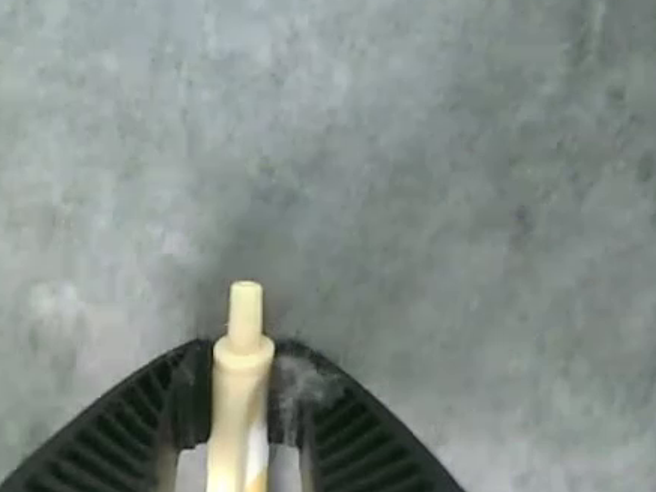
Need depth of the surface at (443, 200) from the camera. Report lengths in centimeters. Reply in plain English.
It's 11.7 cm away.
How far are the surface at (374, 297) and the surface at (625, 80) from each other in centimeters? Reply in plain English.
approx 5.4 cm
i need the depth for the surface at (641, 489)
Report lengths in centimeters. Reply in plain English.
Roughly 12.4 cm.
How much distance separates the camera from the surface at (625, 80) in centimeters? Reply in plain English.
Roughly 11.3 cm from the viewpoint.
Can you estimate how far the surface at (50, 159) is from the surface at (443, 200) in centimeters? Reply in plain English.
I get 7.0 cm.
